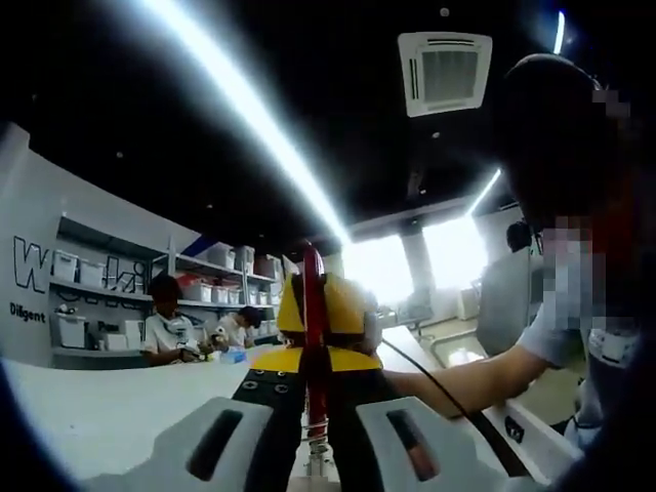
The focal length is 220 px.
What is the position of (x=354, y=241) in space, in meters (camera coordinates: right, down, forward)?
(0.858, -0.185, 5.688)

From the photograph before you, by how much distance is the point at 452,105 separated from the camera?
59.62 inches

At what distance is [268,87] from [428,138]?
2.029 metres

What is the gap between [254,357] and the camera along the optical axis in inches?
44.80

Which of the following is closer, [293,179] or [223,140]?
[223,140]

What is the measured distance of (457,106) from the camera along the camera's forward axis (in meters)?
1.512

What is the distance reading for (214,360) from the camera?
1.059 metres

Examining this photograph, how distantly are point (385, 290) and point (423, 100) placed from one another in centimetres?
440.7

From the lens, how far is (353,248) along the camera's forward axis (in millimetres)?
5727

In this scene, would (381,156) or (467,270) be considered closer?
(381,156)

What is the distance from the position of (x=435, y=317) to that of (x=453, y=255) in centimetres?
161.6

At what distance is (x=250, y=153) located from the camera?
2235 millimetres

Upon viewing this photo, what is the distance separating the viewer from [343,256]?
577.8 centimetres

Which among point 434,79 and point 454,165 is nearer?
point 434,79

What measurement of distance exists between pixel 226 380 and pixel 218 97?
2.073 m

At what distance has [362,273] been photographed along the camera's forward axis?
17.928ft

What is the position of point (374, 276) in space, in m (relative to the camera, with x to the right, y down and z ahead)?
(1.336, 0.705, 5.317)

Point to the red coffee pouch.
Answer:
(313,338)
